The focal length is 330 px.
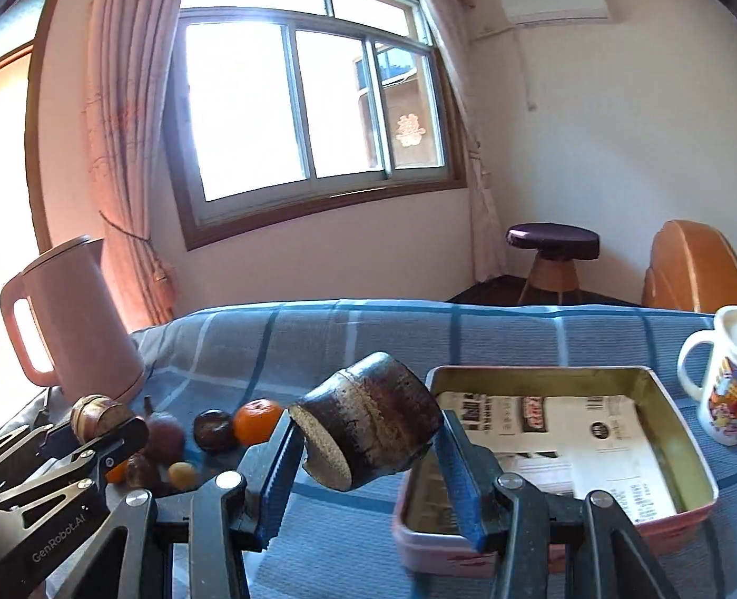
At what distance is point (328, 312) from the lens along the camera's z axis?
0.355 metres

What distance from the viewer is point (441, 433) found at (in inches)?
3.94

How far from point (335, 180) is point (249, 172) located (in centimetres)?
42.8

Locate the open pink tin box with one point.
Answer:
(669, 519)

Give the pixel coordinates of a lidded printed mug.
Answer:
(732, 377)

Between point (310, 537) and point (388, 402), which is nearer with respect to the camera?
point (388, 402)

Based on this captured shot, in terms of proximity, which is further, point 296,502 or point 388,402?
point 296,502

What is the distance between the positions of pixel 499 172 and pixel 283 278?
1836 mm

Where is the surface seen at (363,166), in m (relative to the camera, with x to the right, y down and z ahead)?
(-0.027, -0.727, 1.659)

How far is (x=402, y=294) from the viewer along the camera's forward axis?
186.8 cm

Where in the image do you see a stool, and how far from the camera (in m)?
[553, 245], 1.598 m

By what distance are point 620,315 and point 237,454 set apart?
1.285 ft

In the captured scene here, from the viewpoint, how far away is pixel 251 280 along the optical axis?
4.047ft

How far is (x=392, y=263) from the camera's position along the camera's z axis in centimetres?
177.3

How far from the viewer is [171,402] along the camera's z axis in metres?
0.315

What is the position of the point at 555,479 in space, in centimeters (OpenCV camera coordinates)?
(13.3, 12.2, 17.3)

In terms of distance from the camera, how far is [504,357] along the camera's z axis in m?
0.275

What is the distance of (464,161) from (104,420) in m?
2.371

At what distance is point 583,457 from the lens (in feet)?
0.599

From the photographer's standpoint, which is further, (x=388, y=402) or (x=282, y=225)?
(x=282, y=225)
